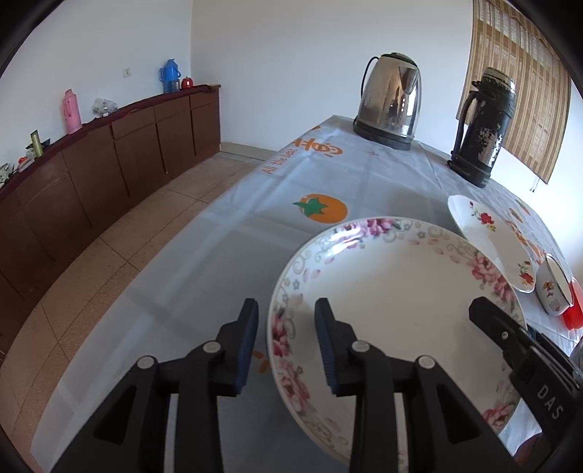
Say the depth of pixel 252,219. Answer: Approximately 20.8 centimetres.
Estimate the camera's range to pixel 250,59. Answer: Approximately 145.4 centimetres.
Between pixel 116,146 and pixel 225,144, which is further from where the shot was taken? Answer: Pixel 225,144.
